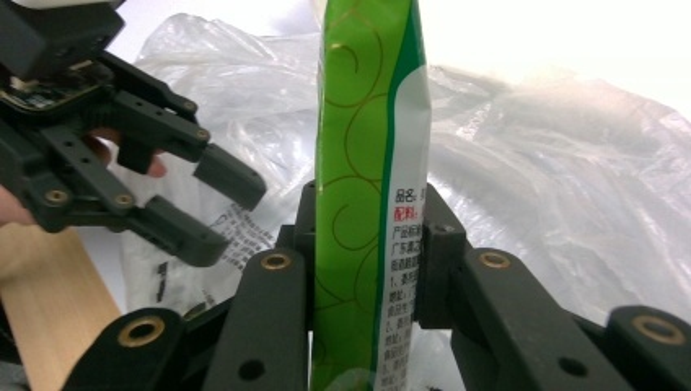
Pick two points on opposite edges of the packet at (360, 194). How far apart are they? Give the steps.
True size: about 2.3 cm
Edges: (317, 193), (425, 197)
Apparent size = sqrt((425 - 317)^2 + (197 - 193)^2) = 108 px
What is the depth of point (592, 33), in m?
0.21
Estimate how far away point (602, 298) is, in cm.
15.3
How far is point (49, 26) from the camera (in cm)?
14.2
